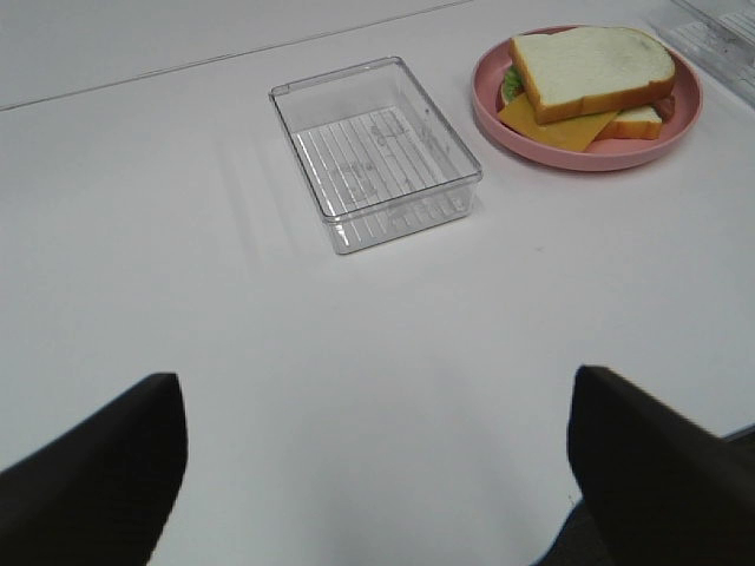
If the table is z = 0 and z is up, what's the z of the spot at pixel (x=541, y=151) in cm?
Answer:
2.2
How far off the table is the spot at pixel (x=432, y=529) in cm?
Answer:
0.0
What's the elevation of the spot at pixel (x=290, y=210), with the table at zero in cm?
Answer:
0.0
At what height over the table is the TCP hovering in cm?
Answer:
24.3
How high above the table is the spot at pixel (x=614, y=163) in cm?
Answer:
1.7
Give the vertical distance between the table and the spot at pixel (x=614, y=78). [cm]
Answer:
5.4
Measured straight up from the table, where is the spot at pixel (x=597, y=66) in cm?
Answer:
5.4
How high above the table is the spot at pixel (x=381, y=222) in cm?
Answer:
2.3
